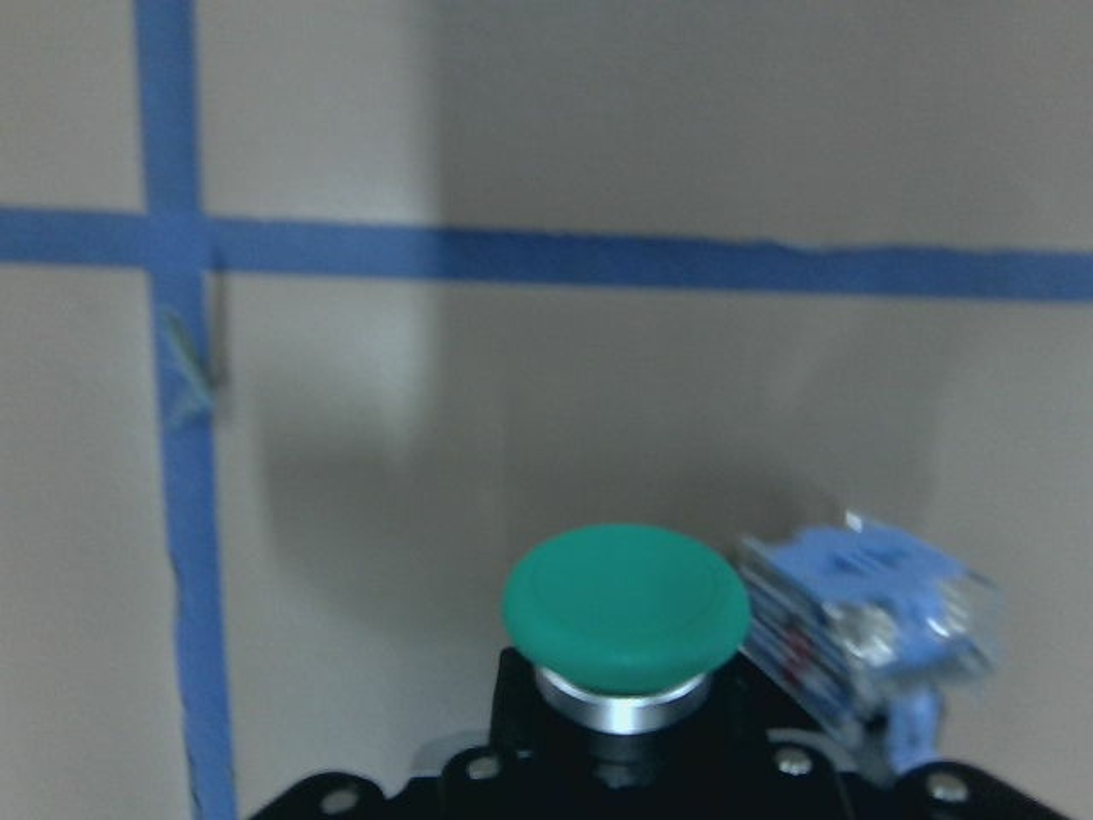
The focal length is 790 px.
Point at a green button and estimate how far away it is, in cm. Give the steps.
Location: (625, 607)
Opposite edges: (502, 610), (748, 610)
Size in pixels = 748 − 502 = 246 px
Actual size ≈ 4.0 cm
Depth = focal length × actual size ÷ size in pixels = 790 × 4.0 ÷ 246 = 12.8 cm
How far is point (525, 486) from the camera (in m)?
0.176
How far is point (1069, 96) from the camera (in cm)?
16.1
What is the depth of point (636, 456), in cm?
17.5
